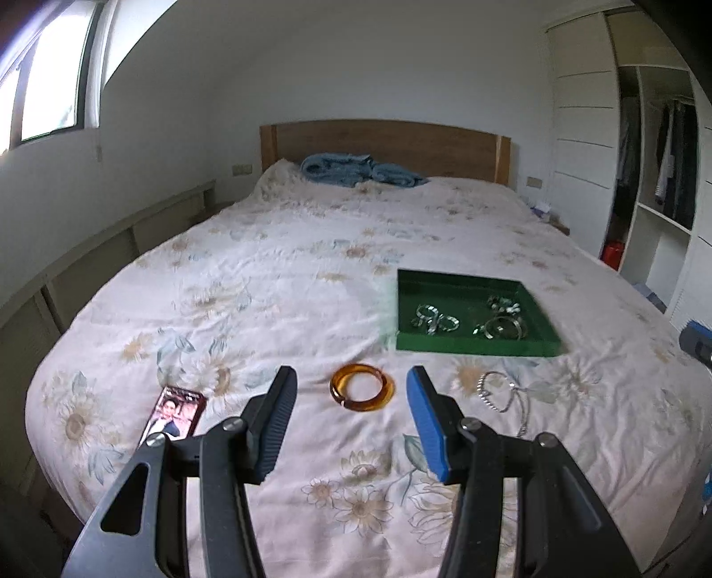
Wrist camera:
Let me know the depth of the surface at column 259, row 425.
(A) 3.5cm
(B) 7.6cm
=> (B)
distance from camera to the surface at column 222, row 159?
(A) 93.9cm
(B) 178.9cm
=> (B)
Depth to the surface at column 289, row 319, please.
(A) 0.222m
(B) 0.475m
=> (B)
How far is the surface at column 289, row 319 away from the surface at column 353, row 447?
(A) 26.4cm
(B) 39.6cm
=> (A)
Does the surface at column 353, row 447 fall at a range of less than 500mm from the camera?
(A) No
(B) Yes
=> (B)
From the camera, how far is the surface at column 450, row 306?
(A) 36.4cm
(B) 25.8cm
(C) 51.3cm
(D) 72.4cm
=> (C)
